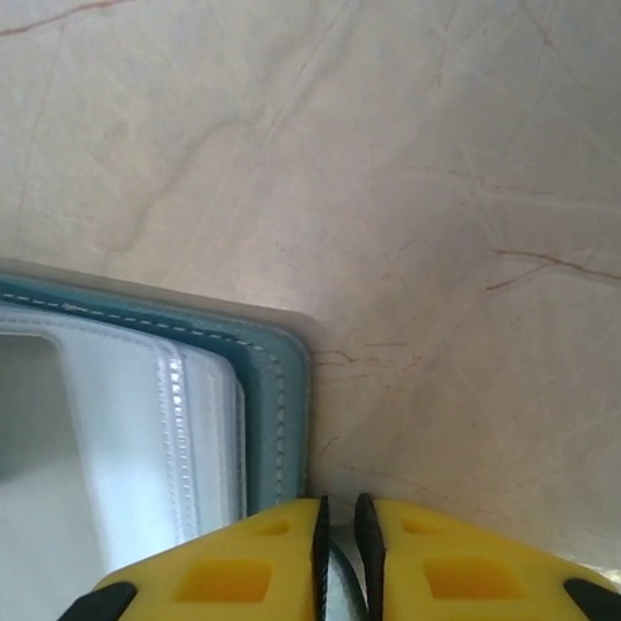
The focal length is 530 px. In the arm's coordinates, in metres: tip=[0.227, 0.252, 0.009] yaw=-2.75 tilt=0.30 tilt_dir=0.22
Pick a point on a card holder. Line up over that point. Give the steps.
Card holder: at (270, 392)
Going straight down, the gripper lands at: (346, 524)
Gap right in the picture ≈ -0.011 m
Gap up in the picture ≈ 0.027 m
Picture right, in the arm's axes = (cos(yaw), sin(yaw)) = (cos(-2.75), sin(-2.75)) = (-0.924, -0.382)
Picture up, in the arm's axes = (-sin(yaw), cos(yaw)) = (0.382, -0.924)
Move = gap right * picture right + gap up * picture up = -0.011 * (-0.924, -0.382) + 0.027 * (0.382, -0.924) = (0.020, -0.021) m
Goal = tip + move = (0.227, 0.252) + (0.020, -0.021) = (0.247, 0.231) m
Distance to move = sqrt(0.020^2 + (-0.021)^2) = 0.029 m
Lined up before moving (within 0.02 m)? 0.029 >= 0.02, so no
